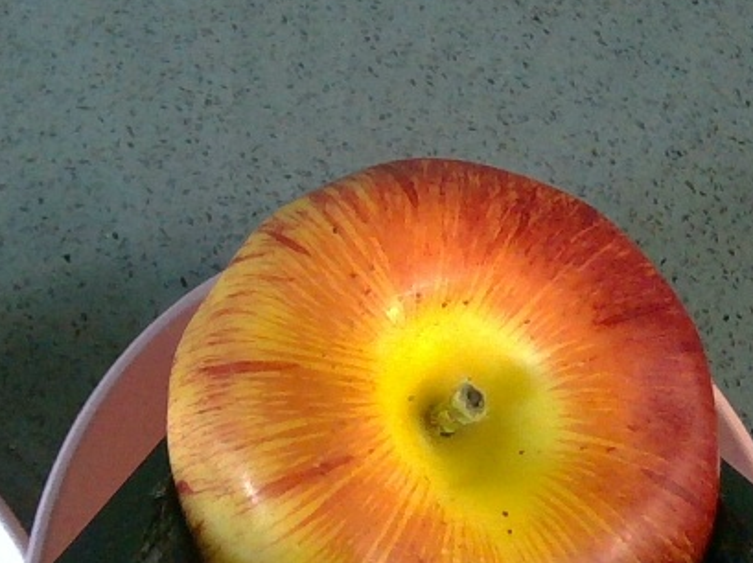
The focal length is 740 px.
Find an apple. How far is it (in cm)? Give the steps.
Position in the image: (442, 425)
Edges: (168, 435), (715, 435)
Size in the image = 715 − 168 = 547 px
True size ≈ 6.0 cm
Depth = focal length × true size / size in the image = 740 × 6.0 / 547 = 8.1 cm
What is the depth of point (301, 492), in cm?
7.3
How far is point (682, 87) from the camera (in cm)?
25.6
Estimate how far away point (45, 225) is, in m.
0.21
